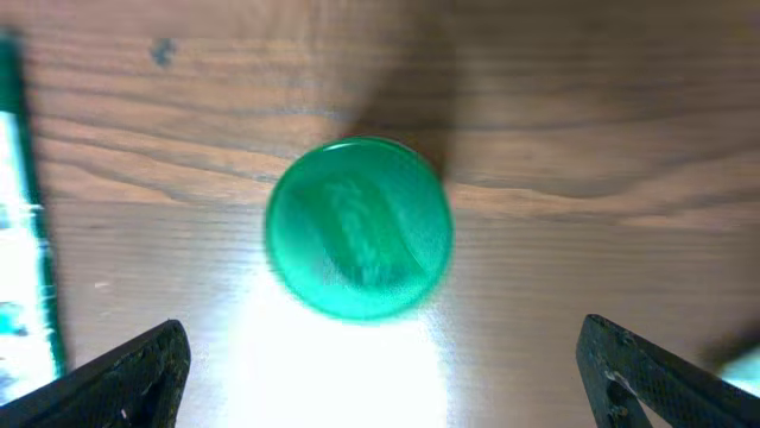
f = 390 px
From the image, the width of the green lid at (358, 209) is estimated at 0.063 m.
